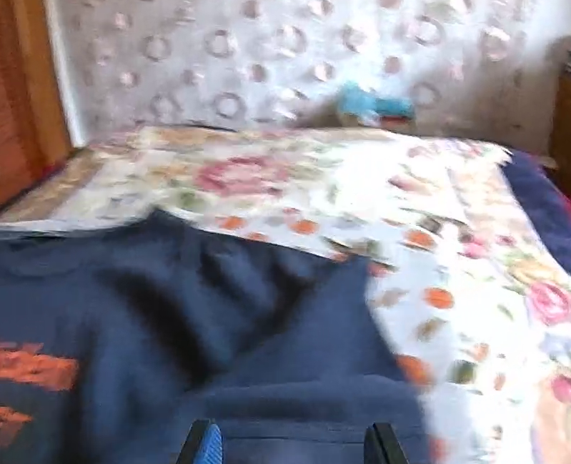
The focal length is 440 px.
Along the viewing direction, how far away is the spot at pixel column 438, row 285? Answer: 24.1 cm
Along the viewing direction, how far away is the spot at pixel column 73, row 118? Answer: 215.7 cm
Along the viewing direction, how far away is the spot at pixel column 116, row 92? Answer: 206.7 cm
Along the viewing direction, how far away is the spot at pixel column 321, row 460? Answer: 14.1 cm
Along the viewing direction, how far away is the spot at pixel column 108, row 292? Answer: 24.9 cm
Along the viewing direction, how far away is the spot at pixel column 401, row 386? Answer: 17.6 cm
